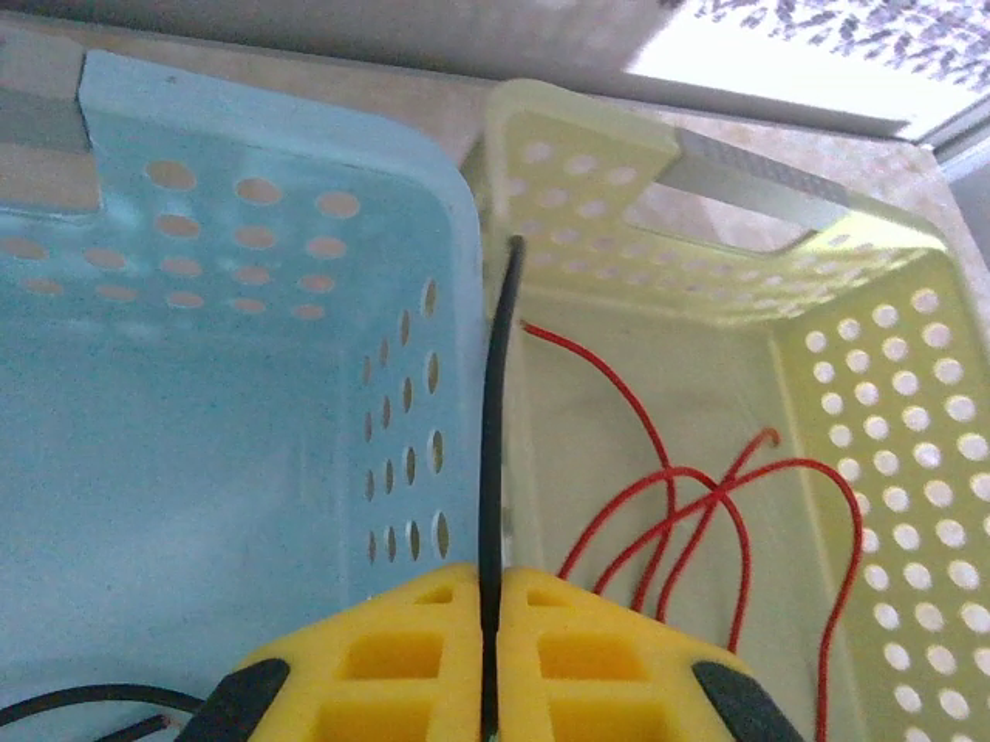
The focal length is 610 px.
The yellow basket near column 913, row 402 lies roughly 22.5 centimeters from the fingertips.
The blue basket near column 234, row 388 lies roughly 11.4 centimeters from the fingertips.
